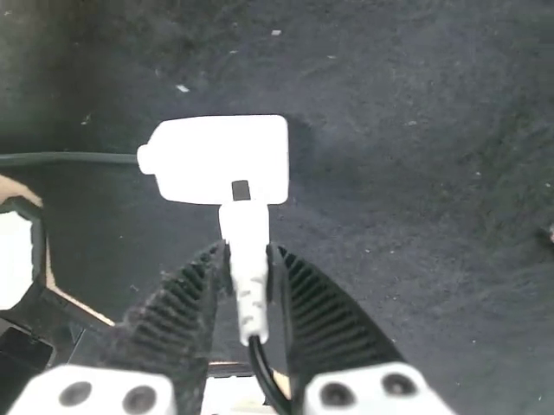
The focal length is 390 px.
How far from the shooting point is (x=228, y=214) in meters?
0.134

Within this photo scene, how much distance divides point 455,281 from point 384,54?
12.1 cm

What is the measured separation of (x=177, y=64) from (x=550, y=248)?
0.589ft

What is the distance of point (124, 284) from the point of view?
0.694 feet

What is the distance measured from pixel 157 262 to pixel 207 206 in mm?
47

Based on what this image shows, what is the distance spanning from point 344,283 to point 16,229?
0.160m

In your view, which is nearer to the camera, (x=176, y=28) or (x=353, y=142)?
(x=176, y=28)

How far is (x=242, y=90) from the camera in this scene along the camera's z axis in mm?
143

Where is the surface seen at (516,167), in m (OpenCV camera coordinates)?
(0.096, -0.014, 0.156)

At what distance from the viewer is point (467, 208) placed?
16.9cm

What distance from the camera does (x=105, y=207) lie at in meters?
0.180

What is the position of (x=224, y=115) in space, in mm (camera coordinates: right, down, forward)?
(-18, -33, 149)

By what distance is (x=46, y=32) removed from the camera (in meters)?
0.135

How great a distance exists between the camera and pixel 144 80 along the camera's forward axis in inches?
5.63

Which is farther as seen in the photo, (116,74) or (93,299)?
(93,299)

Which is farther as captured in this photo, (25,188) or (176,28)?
(25,188)

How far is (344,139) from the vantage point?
0.500 ft
